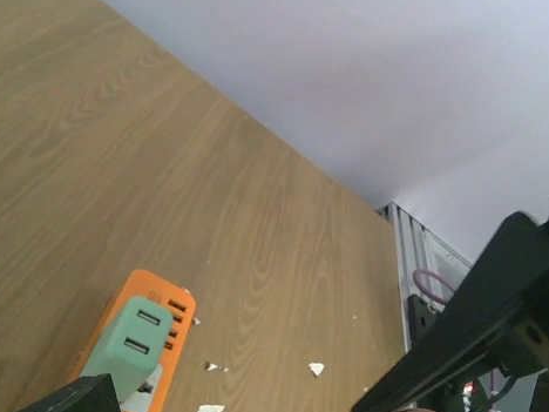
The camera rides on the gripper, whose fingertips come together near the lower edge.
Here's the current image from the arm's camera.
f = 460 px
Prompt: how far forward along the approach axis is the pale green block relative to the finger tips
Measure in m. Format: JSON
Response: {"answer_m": 0.102}

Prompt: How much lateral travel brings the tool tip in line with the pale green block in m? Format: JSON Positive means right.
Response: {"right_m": -0.092}

